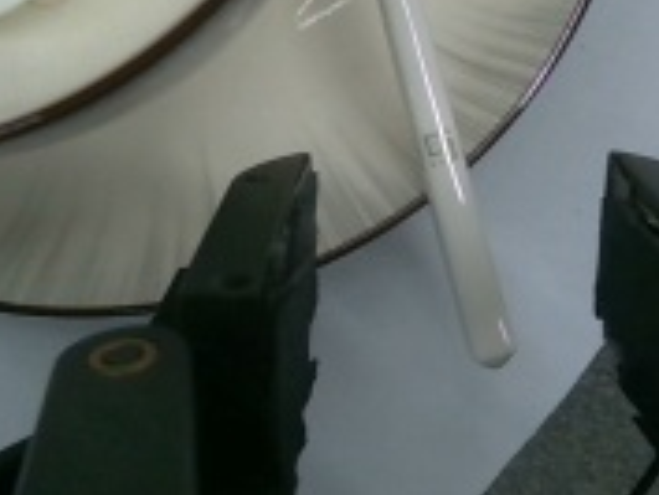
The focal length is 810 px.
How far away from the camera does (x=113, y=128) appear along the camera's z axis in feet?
0.504

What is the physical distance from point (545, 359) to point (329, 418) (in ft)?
0.150

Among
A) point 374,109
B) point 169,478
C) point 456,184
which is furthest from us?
point 374,109

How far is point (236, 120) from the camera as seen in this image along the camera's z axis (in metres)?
0.153

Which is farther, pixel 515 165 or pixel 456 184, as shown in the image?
pixel 515 165

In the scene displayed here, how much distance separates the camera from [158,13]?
137mm

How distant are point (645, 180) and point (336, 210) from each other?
0.203 feet

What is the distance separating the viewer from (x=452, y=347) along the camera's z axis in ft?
0.546

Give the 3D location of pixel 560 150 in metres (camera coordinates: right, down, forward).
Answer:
(0.048, -0.020, 0.164)

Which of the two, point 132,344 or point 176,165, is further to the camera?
point 176,165

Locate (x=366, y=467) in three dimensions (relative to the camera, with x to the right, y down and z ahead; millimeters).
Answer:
(8, 44, 169)

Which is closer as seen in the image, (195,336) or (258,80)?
(195,336)

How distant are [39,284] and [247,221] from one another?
6.5 centimetres

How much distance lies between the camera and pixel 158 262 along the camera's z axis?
0.141m

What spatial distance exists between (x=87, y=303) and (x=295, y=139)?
47mm

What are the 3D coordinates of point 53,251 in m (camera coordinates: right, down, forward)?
(-0.047, 0.000, 0.143)

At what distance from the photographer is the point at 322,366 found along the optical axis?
166mm

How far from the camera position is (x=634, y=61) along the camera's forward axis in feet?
0.533

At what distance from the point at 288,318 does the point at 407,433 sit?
0.308 ft

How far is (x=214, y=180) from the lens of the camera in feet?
0.498

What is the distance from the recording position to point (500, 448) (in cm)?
16.9

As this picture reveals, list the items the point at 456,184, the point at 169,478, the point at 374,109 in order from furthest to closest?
the point at 374,109 > the point at 456,184 > the point at 169,478

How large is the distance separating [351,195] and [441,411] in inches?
2.09
